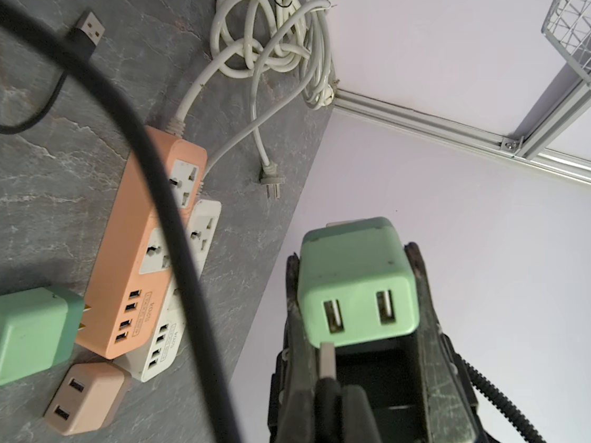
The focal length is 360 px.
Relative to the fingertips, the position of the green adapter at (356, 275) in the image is higher.
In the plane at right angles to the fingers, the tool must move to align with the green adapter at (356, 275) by 1.2 centimeters right and 2.3 centimeters up.
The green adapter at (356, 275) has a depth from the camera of 10.6 centimeters.
